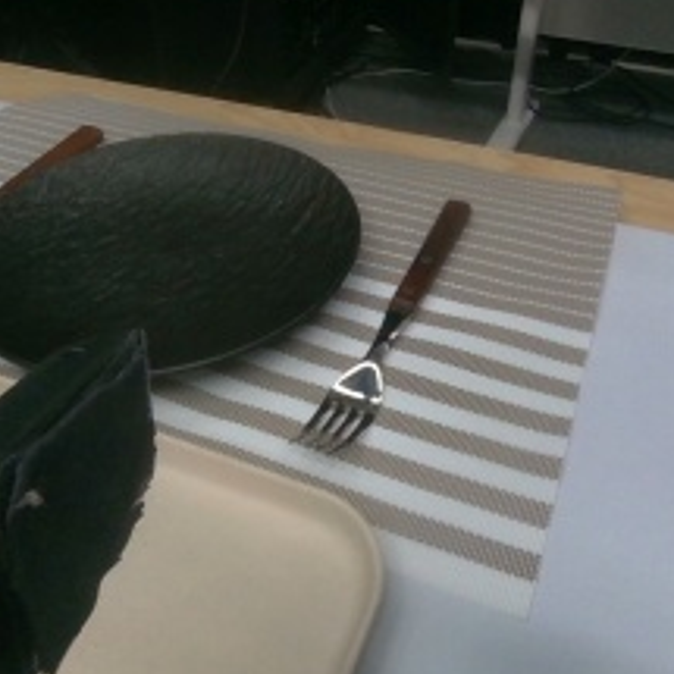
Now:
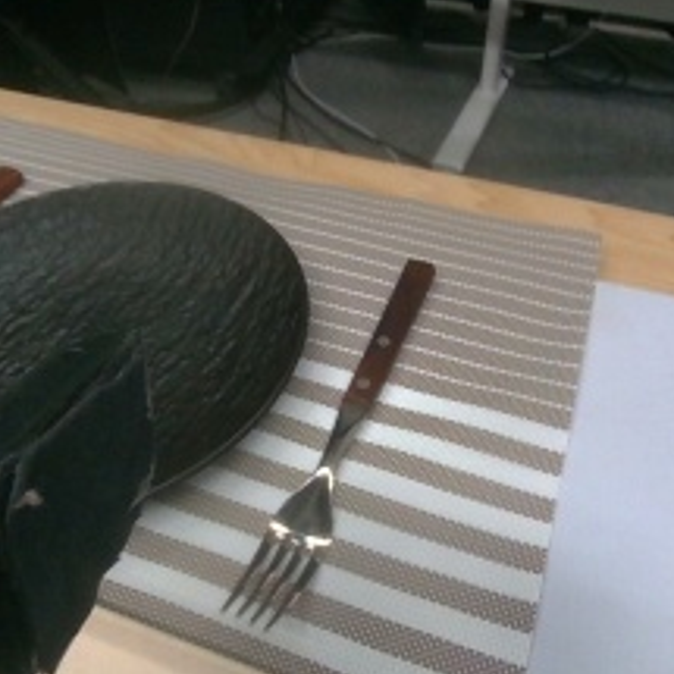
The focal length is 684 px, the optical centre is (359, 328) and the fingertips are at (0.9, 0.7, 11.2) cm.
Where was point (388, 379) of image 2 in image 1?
[429, 291]
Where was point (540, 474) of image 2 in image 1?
[566, 365]
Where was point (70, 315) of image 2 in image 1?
[150, 236]
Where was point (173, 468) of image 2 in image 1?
[244, 341]
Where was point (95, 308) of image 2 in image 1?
[172, 232]
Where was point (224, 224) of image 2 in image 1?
[284, 166]
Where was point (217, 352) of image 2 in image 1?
[280, 264]
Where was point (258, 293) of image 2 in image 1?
[315, 219]
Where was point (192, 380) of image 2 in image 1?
[257, 284]
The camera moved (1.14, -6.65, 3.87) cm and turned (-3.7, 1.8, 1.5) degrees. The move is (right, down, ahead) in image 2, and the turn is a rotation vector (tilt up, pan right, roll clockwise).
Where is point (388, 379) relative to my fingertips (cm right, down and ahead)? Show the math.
Same point in image 1: (429, 291)
Lens distortion: small
Corrected for the turn = (429, 291) rotated by (3.7, -1.8, -1.5) degrees = (406, 245)
Disparity in y = 245 - 379 = -134 px
Pixels from centre = 245 - 328 = -83 px
Depth = (focal length * move down - pixels from centre * move ahead) / disparity = (684 * (-6.65) - (-83) * 3.87) / (-134) = (-4548.6 - (-321.21)) / (-134) = -4227.39 / (-134) = 31.5 cm
Right of the camera = (x - centre x) * depth / focal length = (388 - 359) * 31.5 / 684 = 1.3 cm
Down from the camera = (y - centre y) * depth / focal length = (379 - 328) * 31.5 / 684 = 2.3 cm
Offset = (right, down, depth) - fingertips = (1.3, 2.3, 31.5) - (0.9, 0.7, 11.2) = (0.4, 1.6, 20.3) cm
Is that point where the fingertips would close? no
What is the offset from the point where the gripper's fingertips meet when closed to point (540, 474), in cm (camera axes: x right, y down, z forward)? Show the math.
Same point in image 1: (566, 365)
Lens distortion: small
Corrected for the turn = (566, 365) rotated by (3.7, -1.8, -1.5) degrees = (543, 316)
Disparity in y = 316 - 474 = -158 px
Pixels from centre = 316 - 328 = -12 px
Depth = (focal length * move down - pixels from centre * move ahead) / disparity = (684 * (-6.65) - (-12) * 3.87) / (-158) = (-4548.6 - (-46.44)) / (-158) = -4502.16 / (-158) = 28.5 cm
Right of the camera = (x - centre x) * depth / focal length = (540 - 359) * 28.5 / 684 = 7.5 cm
Down from the camera = (y - centre y) * depth / focal length = (474 - 328) * 28.5 / 684 = 6.1 cm
Offset = (right, down, depth) - fingertips = (7.5, 6.1, 28.5) - (0.9, 0.7, 11.2) = (6.6, 5.4, 17.3) cm
Is that point where the fingertips would close? no
